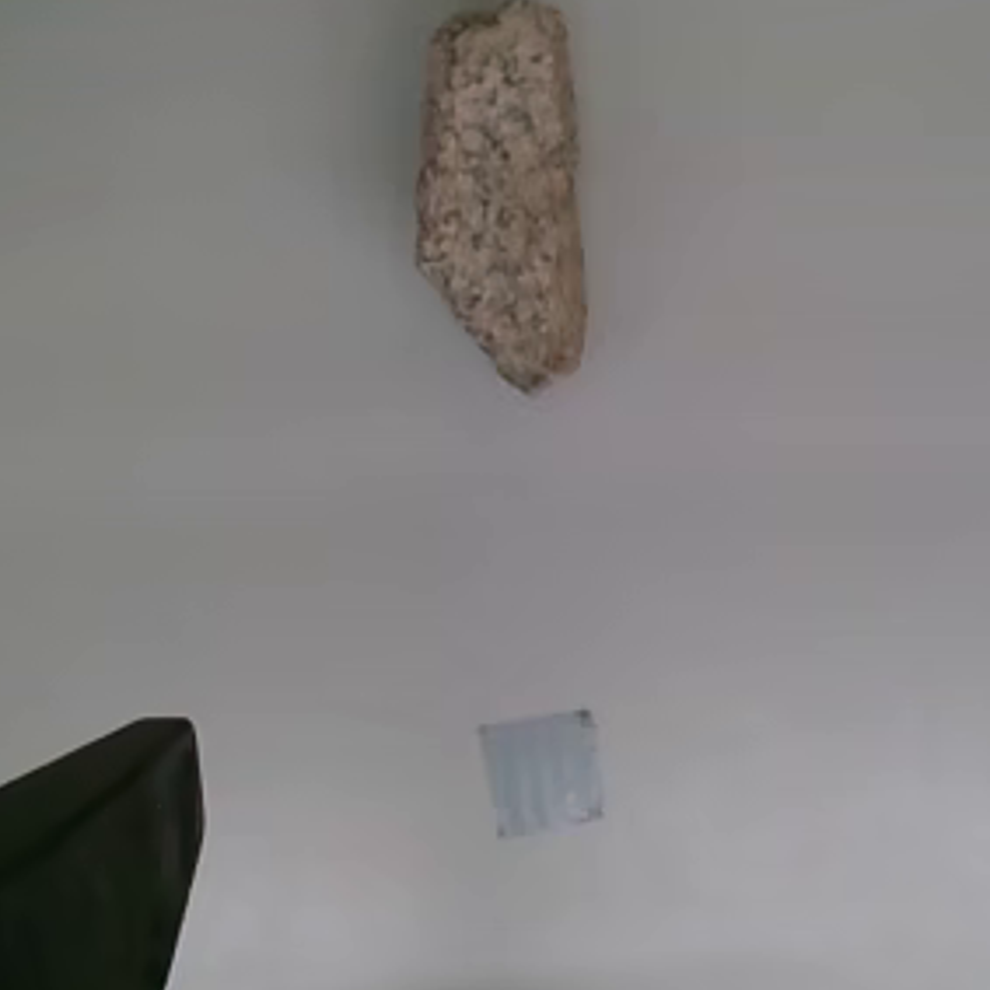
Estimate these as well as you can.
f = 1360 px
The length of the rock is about 6.3 cm.
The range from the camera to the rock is 23.7 cm.
